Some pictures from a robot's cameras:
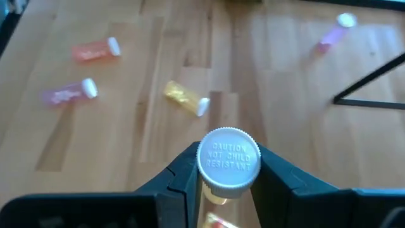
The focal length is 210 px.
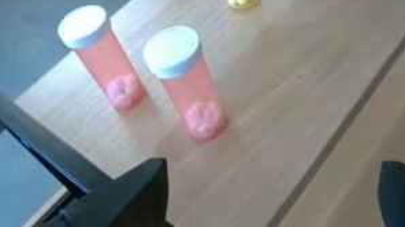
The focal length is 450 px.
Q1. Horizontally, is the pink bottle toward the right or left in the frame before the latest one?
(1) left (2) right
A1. 1

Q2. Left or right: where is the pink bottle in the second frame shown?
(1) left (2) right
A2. 1

